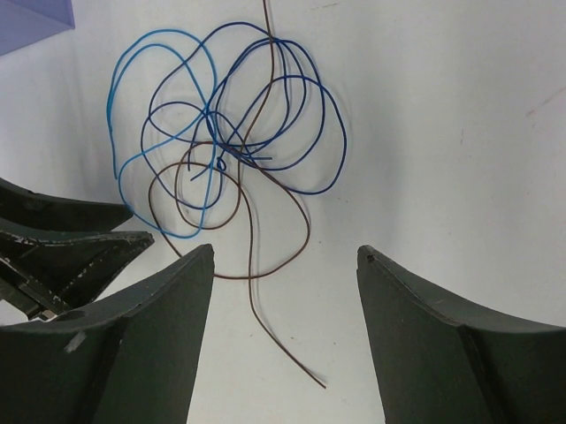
So how far away from us is the spot at pixel (258, 26) in this picture? In mm, please.
Approximately 267 millimeters.

Is it more than 100 millimeters from the camera to the spot at pixel (332, 355)?
Yes.

Measured from the camera, is the spot at pixel (341, 221) farther than the spot at pixel (95, 55)?
No.

Report the depth value at the spot at pixel (202, 82). In mm, please.
Approximately 291 millimeters.

